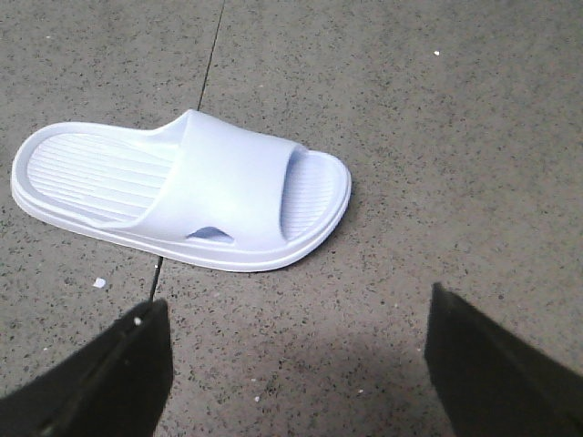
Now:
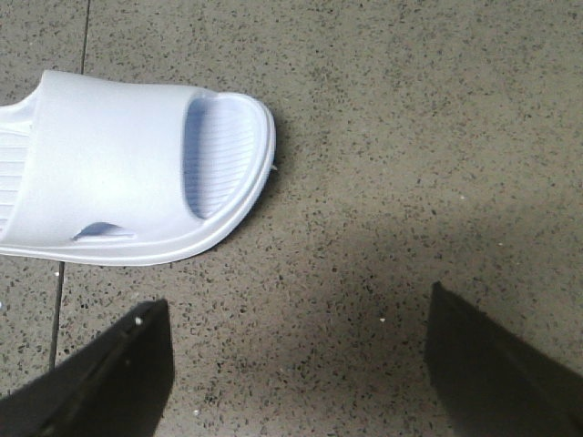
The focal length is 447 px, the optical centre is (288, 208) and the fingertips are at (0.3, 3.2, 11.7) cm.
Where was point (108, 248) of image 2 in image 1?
[209, 249]
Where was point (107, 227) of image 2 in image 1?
[214, 232]
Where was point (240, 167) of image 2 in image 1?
[319, 207]
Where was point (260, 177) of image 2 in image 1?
[336, 217]
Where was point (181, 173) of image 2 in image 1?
[280, 201]
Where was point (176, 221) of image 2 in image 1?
[268, 238]
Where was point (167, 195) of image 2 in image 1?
[267, 215]
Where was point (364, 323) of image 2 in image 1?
[404, 350]
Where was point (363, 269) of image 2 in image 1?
[405, 306]
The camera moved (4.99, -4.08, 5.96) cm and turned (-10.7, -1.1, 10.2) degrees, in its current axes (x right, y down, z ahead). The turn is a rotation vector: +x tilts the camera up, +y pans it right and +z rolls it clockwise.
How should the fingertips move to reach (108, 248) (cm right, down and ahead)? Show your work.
Same point in image 1: (209, 249)
Lens distortion: small
Corrected for the turn = (209, 249) rotated by (10.7, 1.1, -10.2) degrees = (219, 178)
Shift in x = 219 - 108 = 111 px
Pixels from centre = 219 - 288 = -69 px
Depth = (focal length * move right - pixels from centre * move ahead) / shift = (447 * 4.99 - (-69) * 5.96) / 111 = (2230.53 - (-411.24)) / 111 = 2641.77 / 111 = 23.8 cm
Right of the camera = (x - centre x) * depth / focal length = (108 - 288) * 23.8 / 447 = -9.6 cm
Down from the camera = (y - centre y) * depth / focal length = (248 - 208) * 23.8 / 447 = 2.1 cm
Offset = (right, down, depth) - fingertips = (-9.6, 2.1, 23.8) - (0.3, 3.2, 11.7) = (-9.9, -1.1, 12.1) cm
Would closing now pinch that exact spot? no
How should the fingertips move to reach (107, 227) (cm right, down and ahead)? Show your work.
Same point in image 1: (214, 232)
Lens distortion: small
Corrected for the turn = (214, 232) rotated by (10.7, 1.1, -10.2) degrees = (220, 161)
Shift in x = 220 - 107 = 113 px
Pixels from centre = 220 - 288 = -68 px
Depth = (focal length * move right - pixels from centre * move ahead) / shift = (447 * 4.99 - (-68) * 5.96) / 113 = (2230.53 - (-405.28)) / 113 = 2635.81 / 113 = 23.3 cm
Right of the camera = (x - centre x) * depth / focal length = (107 - 288) * 23.3 / 447 = -9.4 cm
Down from the camera = (y - centre y) * depth / focal length = (227 - 208) * 23.3 / 447 = 1.0 cm
Offset = (right, down, depth) - fingertips = (-9.4, 1.0, 23.3) - (0.3, 3.2, 11.7) = (-9.7, -2.2, 11.6) cm
Would closing now pinch that exact spot? no
